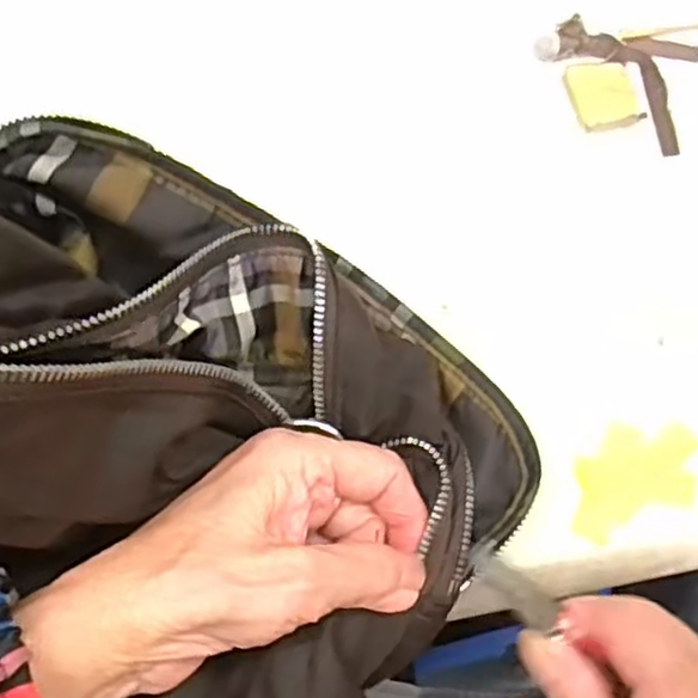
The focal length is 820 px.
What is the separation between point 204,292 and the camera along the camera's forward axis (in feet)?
0.911

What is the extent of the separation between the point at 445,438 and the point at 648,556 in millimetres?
94

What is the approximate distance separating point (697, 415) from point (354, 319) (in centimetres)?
14.1

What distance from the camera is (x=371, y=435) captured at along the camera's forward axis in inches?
11.04

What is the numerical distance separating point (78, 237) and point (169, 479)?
92 millimetres

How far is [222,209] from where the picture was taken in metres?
0.285

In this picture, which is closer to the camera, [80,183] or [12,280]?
[12,280]

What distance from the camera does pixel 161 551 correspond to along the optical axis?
0.742ft

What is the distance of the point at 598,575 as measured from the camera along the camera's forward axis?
292 millimetres

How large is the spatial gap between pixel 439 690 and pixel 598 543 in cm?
21.8

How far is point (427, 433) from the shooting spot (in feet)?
0.904

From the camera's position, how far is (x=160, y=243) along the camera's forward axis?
0.914 feet

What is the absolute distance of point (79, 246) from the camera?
28.9 cm

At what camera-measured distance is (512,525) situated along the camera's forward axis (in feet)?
0.903

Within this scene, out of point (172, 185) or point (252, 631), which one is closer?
point (252, 631)

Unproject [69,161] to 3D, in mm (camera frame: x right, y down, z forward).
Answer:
(-86, -58, 270)

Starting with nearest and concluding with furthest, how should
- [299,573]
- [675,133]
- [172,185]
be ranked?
[299,573] < [172,185] < [675,133]

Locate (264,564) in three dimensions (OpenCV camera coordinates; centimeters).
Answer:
(-2.3, 5.9, 22.1)

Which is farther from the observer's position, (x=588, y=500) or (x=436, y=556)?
(x=588, y=500)

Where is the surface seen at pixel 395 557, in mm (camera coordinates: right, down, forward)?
(14, 64, 248)

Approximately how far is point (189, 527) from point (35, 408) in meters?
0.056

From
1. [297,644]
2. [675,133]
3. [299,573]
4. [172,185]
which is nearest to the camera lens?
[299,573]

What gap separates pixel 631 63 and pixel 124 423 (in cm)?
29.8
